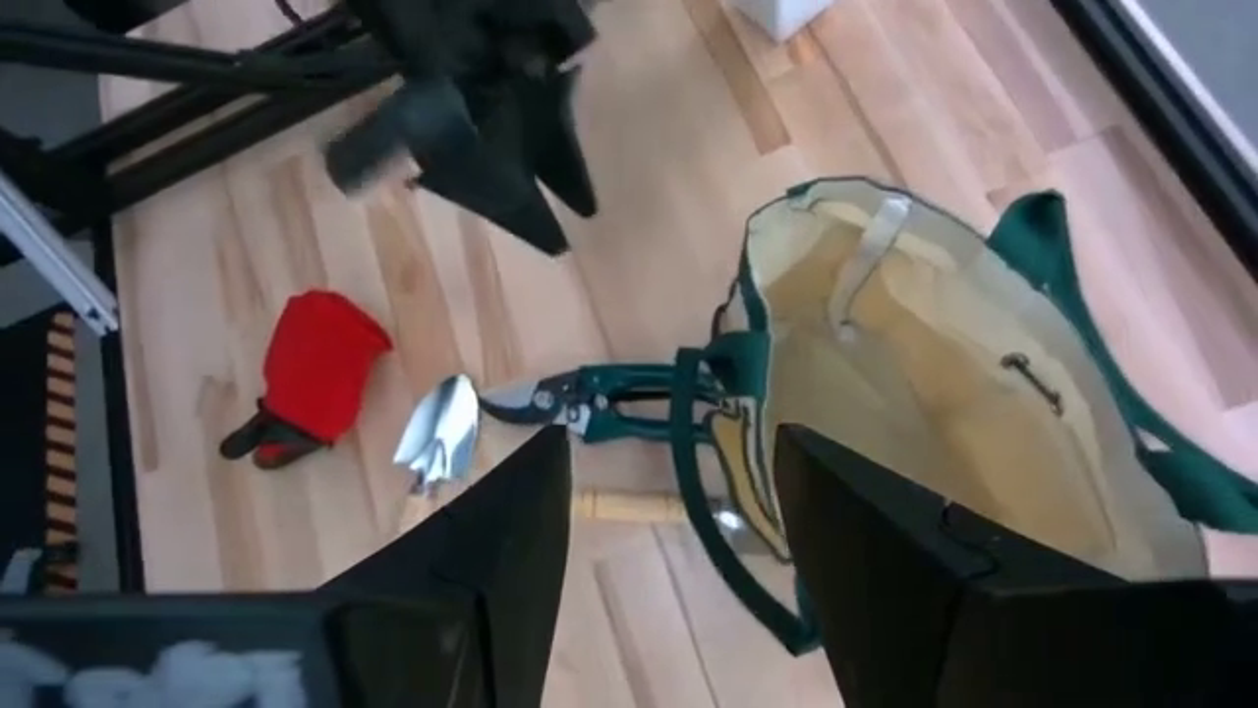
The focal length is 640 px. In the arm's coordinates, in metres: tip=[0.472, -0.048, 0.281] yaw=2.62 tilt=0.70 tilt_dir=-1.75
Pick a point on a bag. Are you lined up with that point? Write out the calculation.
Bag: pixel (975, 376)
Where the gripper would land if lowered straight down: (777, 518)
Error right in the picture ≈ 0.097 m
Error up in the picture ≈ 0.060 m
Picture right, in the arm's axes = (cos(yaw), sin(yaw)) = (cos(2.62), sin(2.62)) = (-0.867, 0.498)
Picture up, in the arm's axes = (-sin(yaw), cos(yaw)) = (-0.498, -0.867)
Move = error right × picture right + error up × picture up = 0.097 × (-0.867, 0.498) + 0.060 × (-0.498, -0.867) = (-0.114, -0.004) m
Target = tip + move = (0.472, -0.048) + (-0.114, -0.004) = (0.358, -0.052) m
Length of the move = √((-0.114)² + (-0.004)²) = 0.114 m
Lined up (within 0.02 m)? 0.114 ≥ 0.02, so no
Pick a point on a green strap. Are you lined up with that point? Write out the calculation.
Green strap: pixel (1211, 492)
Where the gripper would land if lowered straight down: (777, 518)
Error right in the picture ≈ 0.142 m
Error up in the picture ≈ 0.002 m
Picture right, in the arm's axes = (cos(yaw), sin(yaw)) = (cos(2.62), sin(2.62)) = (-0.867, 0.498)
Picture up, in the arm's axes = (-sin(yaw), cos(yaw)) = (-0.498, -0.867)
Move = error right × picture right + error up × picture up = 0.142 × (-0.867, 0.498) + 0.002 × (-0.498, -0.867) = (-0.124, 0.069) m
Target = tip + move = (0.472, -0.048) + (-0.124, 0.069) = (0.348, 0.021) m
Length of the move = √((-0.124)² + 0.069²) = 0.142 m
Lined up (within 0.02 m)? 0.142 ≥ 0.02, so no
